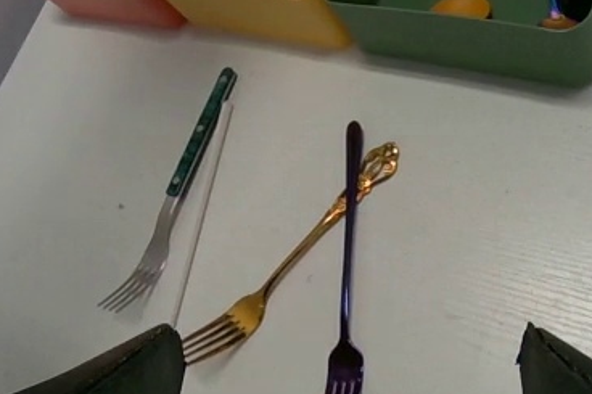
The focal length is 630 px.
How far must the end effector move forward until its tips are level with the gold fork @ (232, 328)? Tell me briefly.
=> 159 mm more.
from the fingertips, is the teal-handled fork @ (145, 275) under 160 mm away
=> no
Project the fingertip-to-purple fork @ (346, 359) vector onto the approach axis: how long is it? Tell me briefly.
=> About 122 mm.
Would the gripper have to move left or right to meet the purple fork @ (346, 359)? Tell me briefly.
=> Left, I think.
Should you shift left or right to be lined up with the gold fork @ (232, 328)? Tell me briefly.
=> Easy: left.
